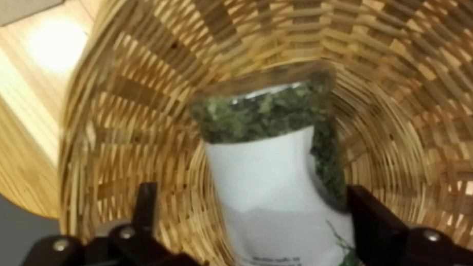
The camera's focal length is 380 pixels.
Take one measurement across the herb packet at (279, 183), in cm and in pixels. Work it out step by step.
Physical span ~ 4.6 cm
Edge pixels: (215, 193), (343, 175)
Span in the image = sqrt((343 - 215)**2 + (193 - 175)**2) = 129 px
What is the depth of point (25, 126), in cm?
20.4
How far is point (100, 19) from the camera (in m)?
0.112
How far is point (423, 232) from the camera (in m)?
0.118
